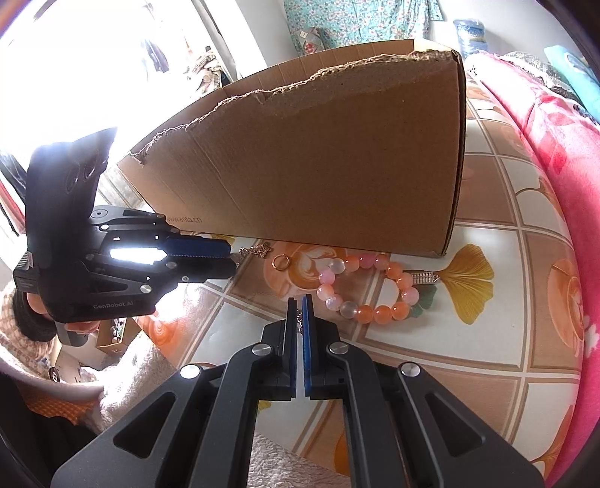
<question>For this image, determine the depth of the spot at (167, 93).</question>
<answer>188.3 centimeters</answer>
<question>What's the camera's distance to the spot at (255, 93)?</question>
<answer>8.3 centimeters</answer>
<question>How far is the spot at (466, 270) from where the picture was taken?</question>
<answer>11.0 centimeters</answer>
